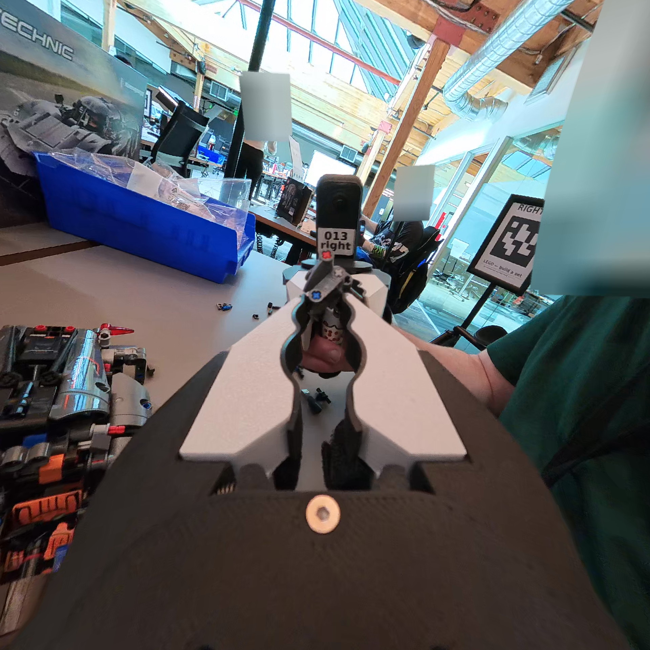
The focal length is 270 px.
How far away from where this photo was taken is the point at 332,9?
422.4 centimetres

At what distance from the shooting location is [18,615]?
0.10 metres

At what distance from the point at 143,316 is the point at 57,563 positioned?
0.860 ft

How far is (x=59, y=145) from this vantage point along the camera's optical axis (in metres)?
0.41

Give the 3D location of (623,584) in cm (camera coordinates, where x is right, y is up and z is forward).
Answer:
(21.4, -18.7, 19.6)

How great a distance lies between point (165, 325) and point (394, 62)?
5.98m

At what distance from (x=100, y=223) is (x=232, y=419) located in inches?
20.08

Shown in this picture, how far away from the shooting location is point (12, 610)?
9.8cm

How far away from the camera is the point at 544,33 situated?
292.7 centimetres

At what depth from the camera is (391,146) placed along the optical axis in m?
3.61

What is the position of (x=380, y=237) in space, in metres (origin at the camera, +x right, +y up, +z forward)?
(0.423, 0.676, 2.099)

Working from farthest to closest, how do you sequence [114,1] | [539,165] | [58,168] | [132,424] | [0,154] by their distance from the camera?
[114,1], [539,165], [58,168], [0,154], [132,424]

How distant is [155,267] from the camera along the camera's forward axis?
17.64 inches

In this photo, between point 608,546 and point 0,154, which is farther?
point 0,154

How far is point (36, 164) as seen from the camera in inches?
14.81

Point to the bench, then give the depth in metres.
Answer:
[105,299], 0.331 metres

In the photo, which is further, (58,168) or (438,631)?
(58,168)

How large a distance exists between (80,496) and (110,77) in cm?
64.1

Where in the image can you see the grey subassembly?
(325, 281)
